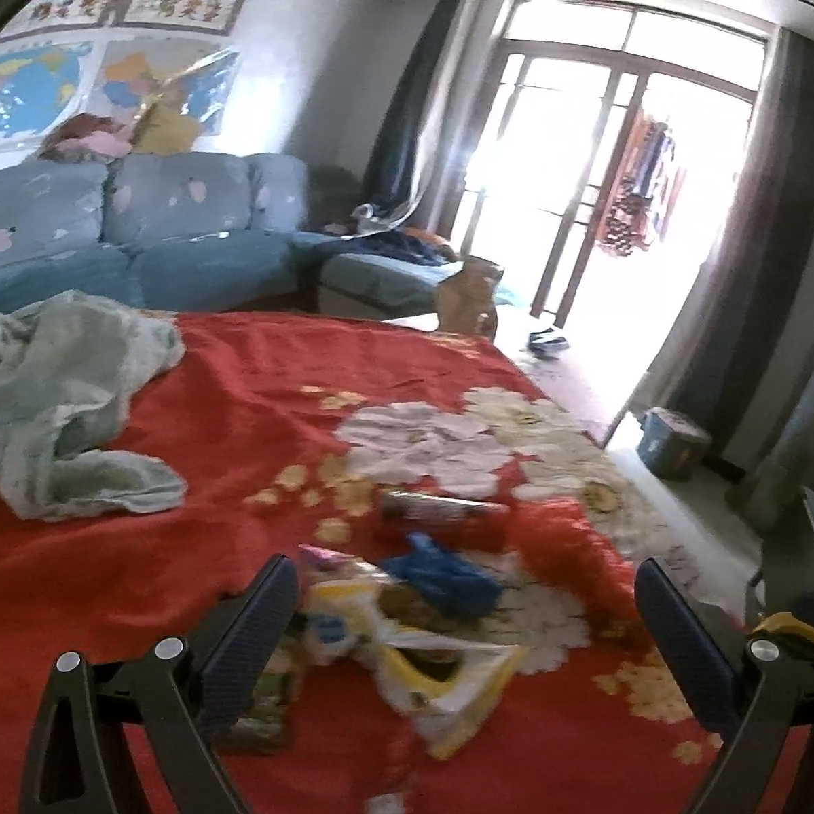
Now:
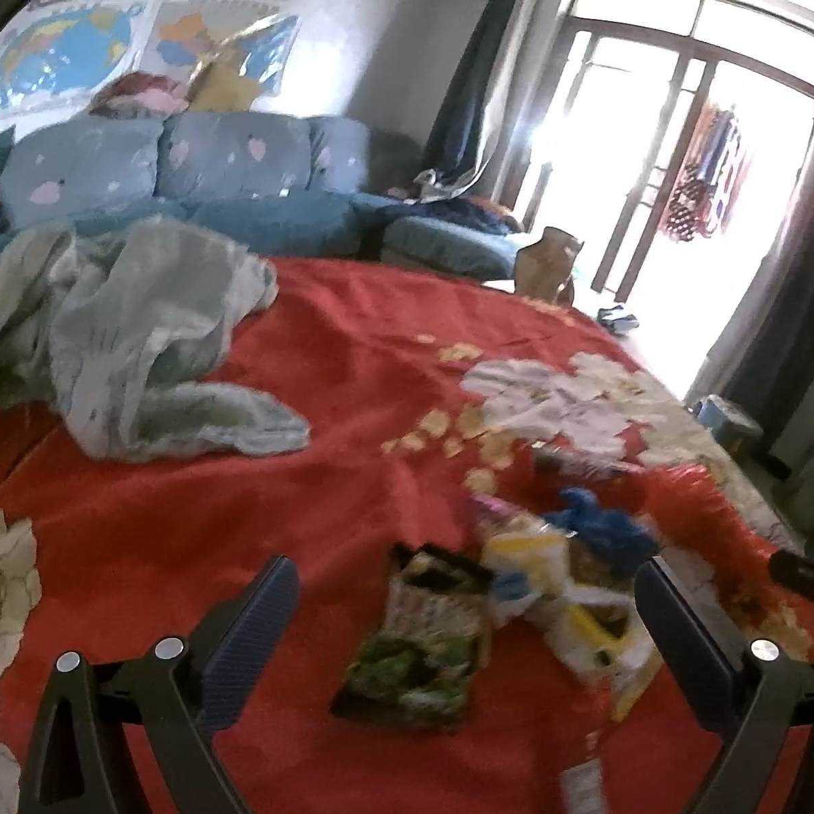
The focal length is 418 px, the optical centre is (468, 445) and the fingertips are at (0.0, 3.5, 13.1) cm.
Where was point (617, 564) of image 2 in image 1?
[450, 608]
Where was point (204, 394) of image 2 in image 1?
[100, 461]
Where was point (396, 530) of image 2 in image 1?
[235, 579]
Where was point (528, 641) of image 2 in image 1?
[358, 679]
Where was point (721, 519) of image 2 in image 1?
[582, 555]
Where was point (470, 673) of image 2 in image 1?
[283, 705]
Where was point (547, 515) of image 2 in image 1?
[384, 562]
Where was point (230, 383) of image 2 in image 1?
[125, 449]
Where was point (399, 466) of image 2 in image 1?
[250, 520]
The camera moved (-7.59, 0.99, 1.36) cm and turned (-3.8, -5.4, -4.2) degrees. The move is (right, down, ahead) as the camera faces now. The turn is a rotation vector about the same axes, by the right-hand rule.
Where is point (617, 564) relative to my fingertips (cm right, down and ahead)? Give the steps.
Same point in image 1: (450, 608)
Lens distortion: too large to triangulate
Depth by eye ≈ 20.9 cm
Right of the camera ≈ 8.1 cm
Down from the camera ≈ 6.4 cm
From the fingertips = (right, down, depth) - fingertips = (8.1, 6.4, 20.9) - (0.0, 3.5, 13.1) = (8.1, 2.9, 7.8) cm
Would closing now pinch that exact spot? no
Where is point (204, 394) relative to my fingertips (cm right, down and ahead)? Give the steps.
Same point in image 1: (100, 461)
Lens distortion: too large to triangulate
Depth by eye ≈ 21.9 cm
Right of the camera ≈ -16.2 cm
Down from the camera ≈ -3.2 cm
From the fingertips = (right, down, depth) - fingertips = (-16.2, -3.2, 21.9) - (0.0, 3.5, 13.1) = (-16.2, -6.7, 8.8) cm
Would closing now pinch that exact spot? no
